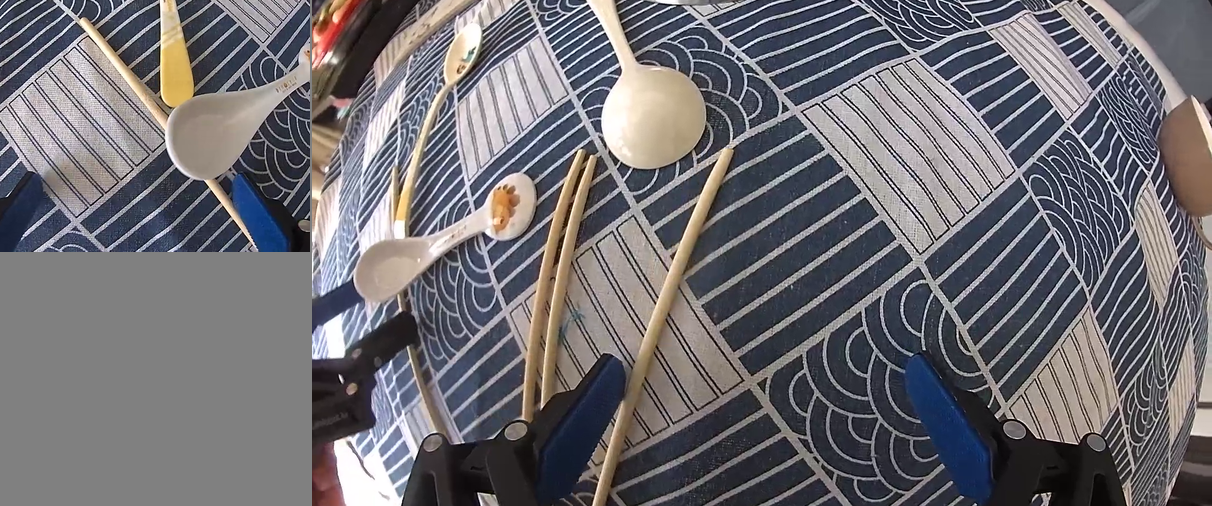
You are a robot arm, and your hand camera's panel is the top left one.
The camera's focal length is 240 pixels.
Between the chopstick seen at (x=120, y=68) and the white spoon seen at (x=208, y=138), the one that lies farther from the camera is the chopstick.
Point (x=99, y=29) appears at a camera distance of 12.6 cm.
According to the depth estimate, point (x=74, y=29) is 12.5 cm from the camera.
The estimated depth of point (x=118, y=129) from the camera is 11.9 cm.
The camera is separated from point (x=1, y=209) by 7.1 cm.
